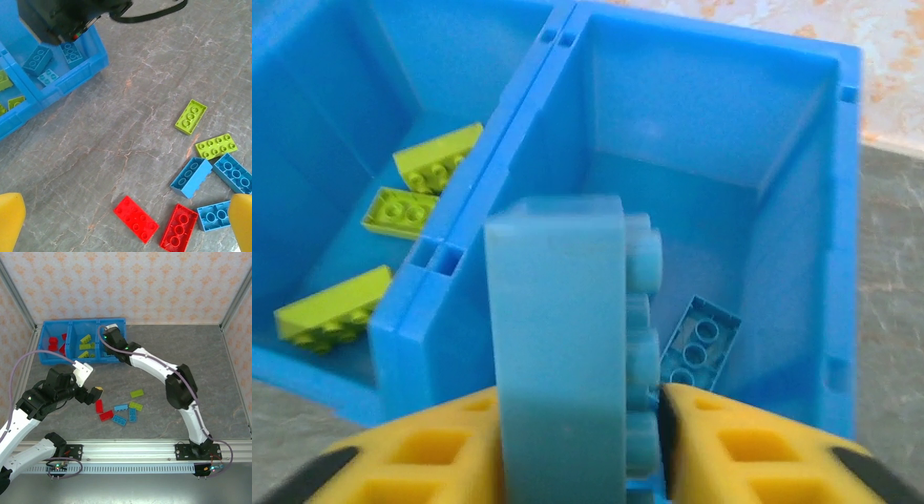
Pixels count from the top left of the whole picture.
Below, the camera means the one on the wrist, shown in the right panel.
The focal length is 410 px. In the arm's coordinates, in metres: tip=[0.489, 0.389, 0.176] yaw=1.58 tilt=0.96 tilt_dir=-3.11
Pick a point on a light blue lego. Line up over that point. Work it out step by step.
Light blue lego: at (558, 316)
Spot straight below the gripper: (593, 402)
Error right in the image ~ -0.004 m
Error up in the image ~ 0.006 m
Image right, in the arm's axes = (cos(yaw), sin(yaw)) = (cos(1.58), sin(1.58)) = (-0.009, 1.000)
Image up, in the arm's axes = (-sin(yaw), cos(yaw)) = (-1.000, -0.009)
Move = error right * image right + error up * image up = -0.004 * (-0.009, 1.000) + 0.006 * (-1.000, -0.009) = (-0.006, -0.004) m
Target = tip + move = (0.489, 0.389) + (-0.006, -0.004) = (0.483, 0.385) m
Length of the move = sqrt((-0.006)**2 + (-0.004)**2) = 0.007 m
Lined up before the move (within 0.02 m)? 0.007 < 0.02, so yes
